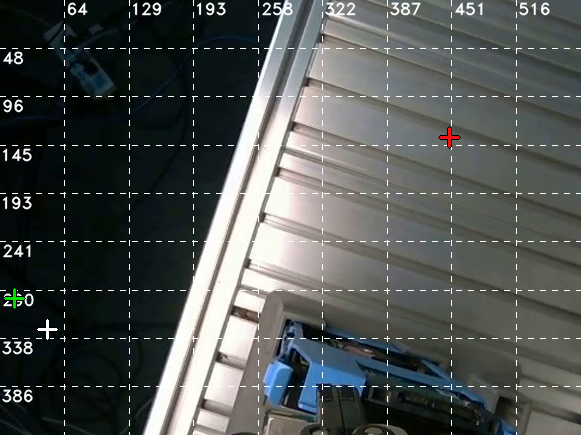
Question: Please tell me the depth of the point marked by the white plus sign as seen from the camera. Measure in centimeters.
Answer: I'd estimate 116.4 cm.

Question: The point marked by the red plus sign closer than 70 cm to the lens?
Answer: Yes

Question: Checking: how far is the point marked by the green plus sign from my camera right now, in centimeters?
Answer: The depth is 116.8 cm.

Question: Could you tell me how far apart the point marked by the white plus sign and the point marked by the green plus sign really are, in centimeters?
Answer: About 11.9 cm.

